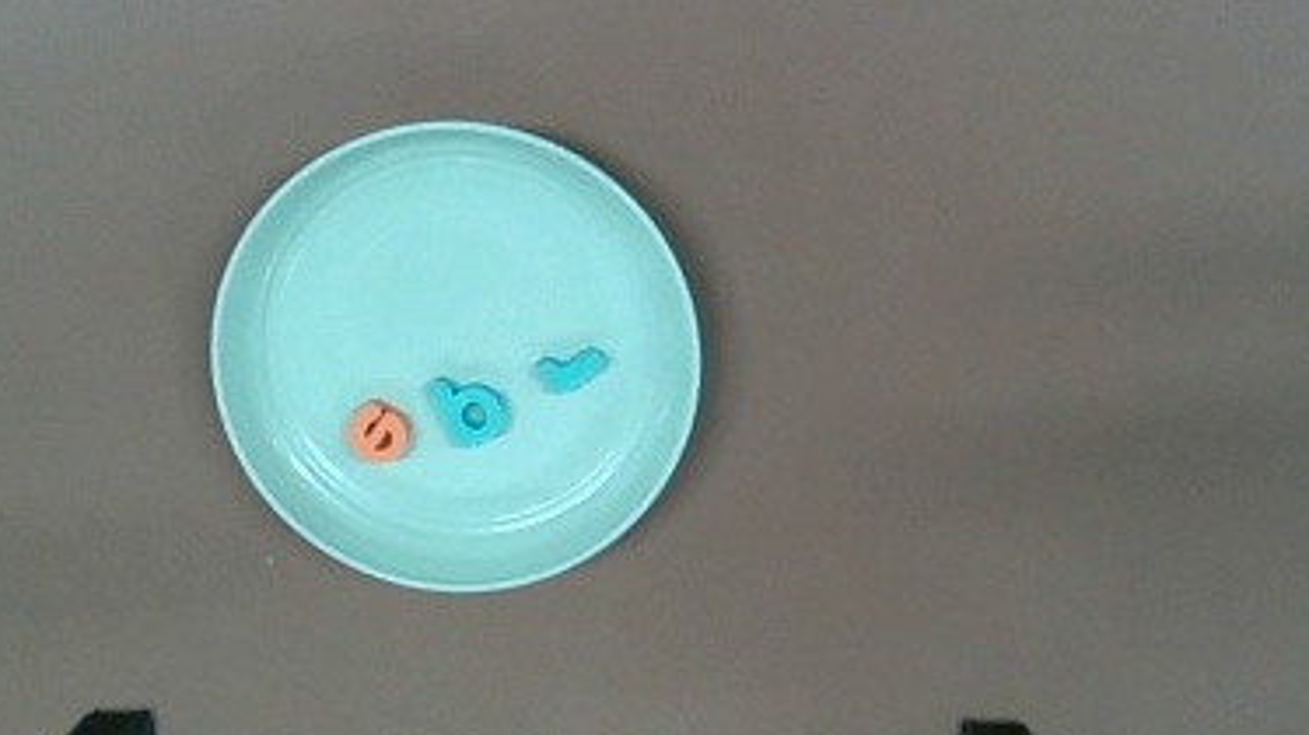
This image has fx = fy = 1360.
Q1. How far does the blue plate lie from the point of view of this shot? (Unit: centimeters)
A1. 57.0cm.

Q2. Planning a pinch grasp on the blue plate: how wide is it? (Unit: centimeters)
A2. 19.9cm.

